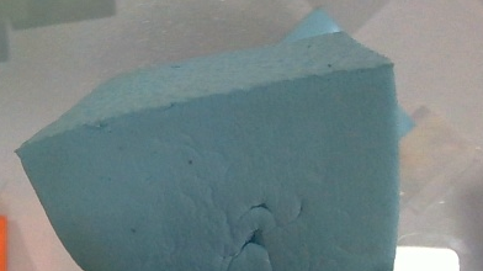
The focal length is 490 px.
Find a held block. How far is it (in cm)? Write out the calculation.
Location: (227, 244)
Endpoints: (56, 231), (396, 231)
Size in pixels = 396 - 56 = 340 px
Real size ≈ 5.7 cm
Distance = focal length × real size / size in pixels = 490 × 5.7 / 340 = 8.2 cm
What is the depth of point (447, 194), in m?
0.24
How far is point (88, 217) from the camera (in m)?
0.08
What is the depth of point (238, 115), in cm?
7.5
